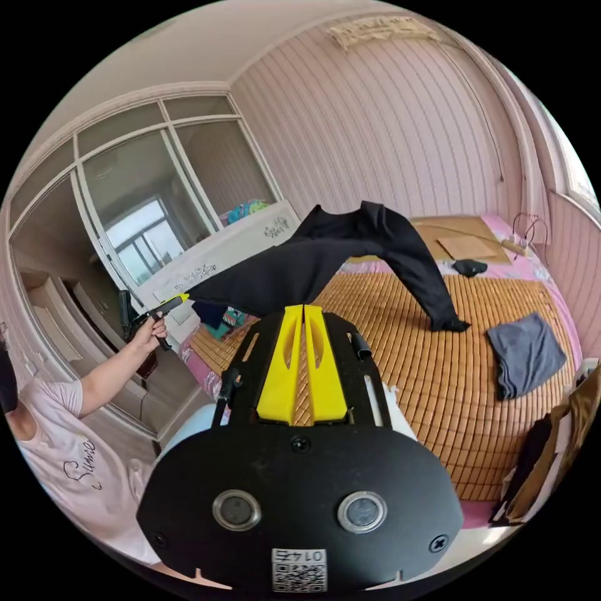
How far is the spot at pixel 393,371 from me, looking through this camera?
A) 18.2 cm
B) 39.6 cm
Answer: B
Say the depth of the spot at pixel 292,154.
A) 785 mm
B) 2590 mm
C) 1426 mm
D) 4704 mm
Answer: C
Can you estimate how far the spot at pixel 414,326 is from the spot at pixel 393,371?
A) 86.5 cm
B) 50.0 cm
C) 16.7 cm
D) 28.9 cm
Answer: C
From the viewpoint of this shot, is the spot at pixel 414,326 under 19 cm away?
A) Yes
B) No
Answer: B
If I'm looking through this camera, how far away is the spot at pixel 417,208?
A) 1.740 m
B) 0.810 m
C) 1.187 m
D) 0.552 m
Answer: C
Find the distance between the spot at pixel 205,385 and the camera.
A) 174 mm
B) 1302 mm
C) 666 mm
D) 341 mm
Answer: C
